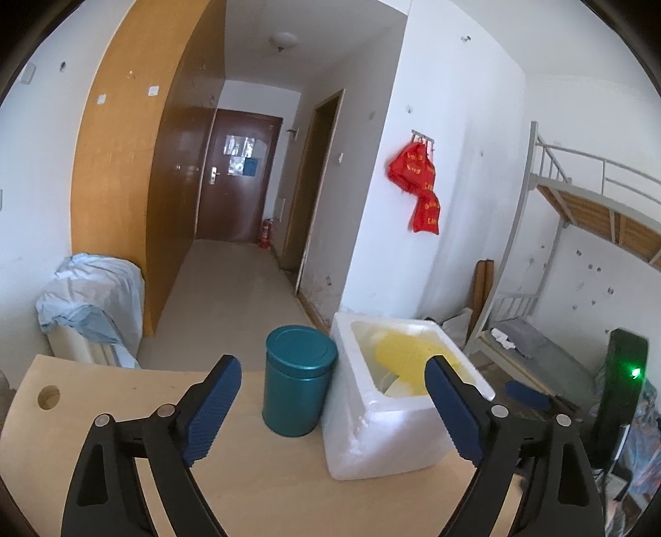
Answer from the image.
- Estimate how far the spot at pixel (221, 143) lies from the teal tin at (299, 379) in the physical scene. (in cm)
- 376.9 centimeters
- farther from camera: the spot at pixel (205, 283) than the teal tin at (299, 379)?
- yes
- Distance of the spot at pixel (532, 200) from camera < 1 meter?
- no
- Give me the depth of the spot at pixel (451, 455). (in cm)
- 31.4 centimeters
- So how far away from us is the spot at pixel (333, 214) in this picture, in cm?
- 182.6 centimeters
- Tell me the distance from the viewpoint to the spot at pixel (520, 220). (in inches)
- 43.8 inches
